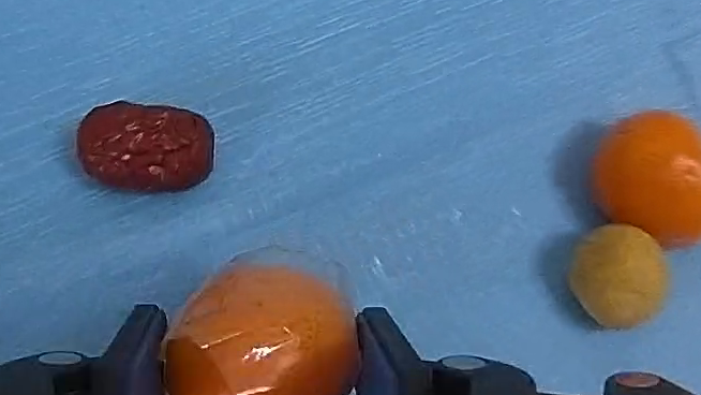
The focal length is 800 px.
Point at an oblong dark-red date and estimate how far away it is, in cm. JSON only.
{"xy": [124, 144], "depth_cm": 18.6}
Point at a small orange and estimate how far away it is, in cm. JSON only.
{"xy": [660, 177], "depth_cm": 18.4}
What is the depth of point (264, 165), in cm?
19.9
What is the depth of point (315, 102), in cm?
20.8
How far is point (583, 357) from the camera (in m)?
0.183
